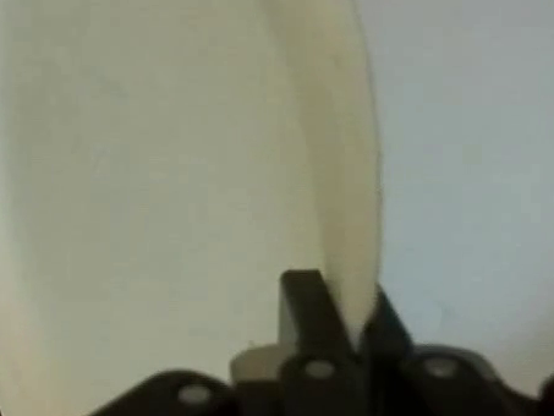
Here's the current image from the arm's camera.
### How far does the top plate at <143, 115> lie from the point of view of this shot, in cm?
around 24.4 cm

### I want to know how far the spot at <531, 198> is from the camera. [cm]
around 28.0 cm

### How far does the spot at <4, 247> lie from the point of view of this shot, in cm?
around 30.1 cm

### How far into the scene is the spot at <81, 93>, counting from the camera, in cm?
around 25.7 cm

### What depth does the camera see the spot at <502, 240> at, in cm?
around 29.3 cm

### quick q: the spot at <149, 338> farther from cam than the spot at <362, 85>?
yes

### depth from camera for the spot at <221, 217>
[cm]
around 23.6 cm

